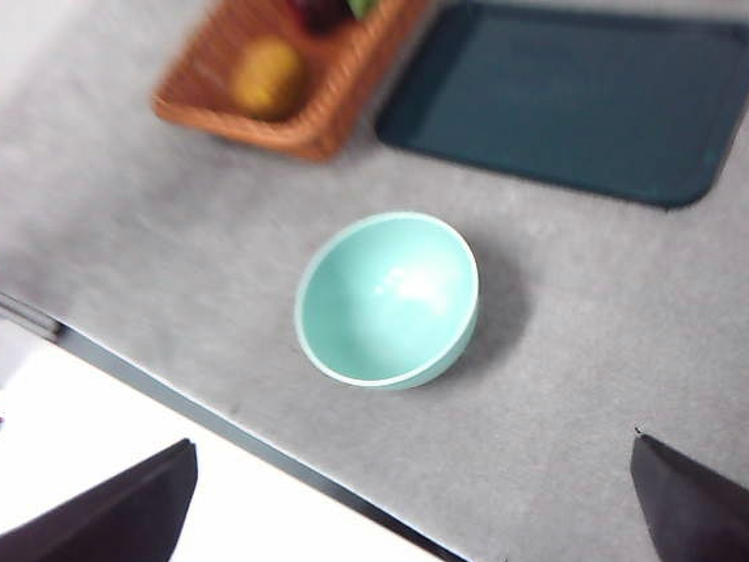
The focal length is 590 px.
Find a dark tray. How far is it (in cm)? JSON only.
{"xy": [609, 104], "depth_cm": 43.7}
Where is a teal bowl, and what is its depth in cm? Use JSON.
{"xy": [387, 294], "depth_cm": 41.7}
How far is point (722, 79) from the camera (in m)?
0.415
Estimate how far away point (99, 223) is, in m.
0.570
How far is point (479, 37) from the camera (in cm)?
50.8
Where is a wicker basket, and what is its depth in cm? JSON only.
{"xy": [346, 59], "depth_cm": 45.7}
